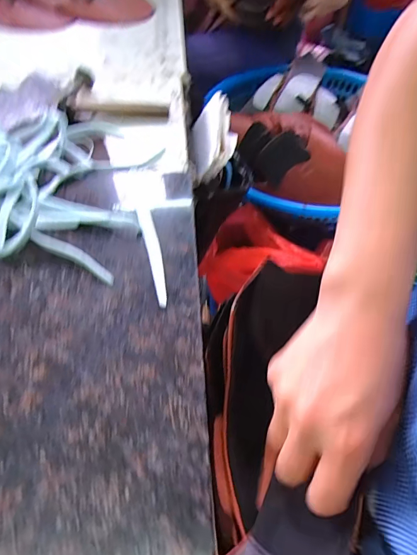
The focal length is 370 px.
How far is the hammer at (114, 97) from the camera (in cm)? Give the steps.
Edges: (59, 102), (169, 99)
True span across the line of sight ≈ 15.4 cm
Apparent span = √((169 − 59)² + (102 − 99)²) = 110 px
Depth = focal length × true span ÷ apparent span = 370 × 15.4 ÷ 110 = 51.8 cm
